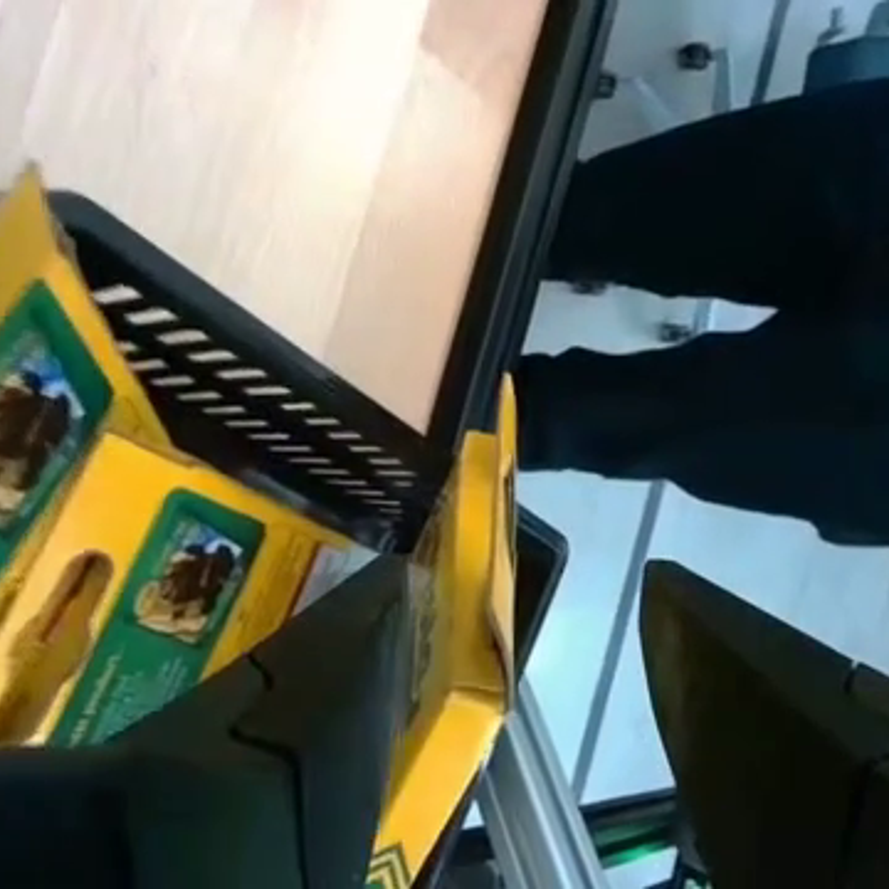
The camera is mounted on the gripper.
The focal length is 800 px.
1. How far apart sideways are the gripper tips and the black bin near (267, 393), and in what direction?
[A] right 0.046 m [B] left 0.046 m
B
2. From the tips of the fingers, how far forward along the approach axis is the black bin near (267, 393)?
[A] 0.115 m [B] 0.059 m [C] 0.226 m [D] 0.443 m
B
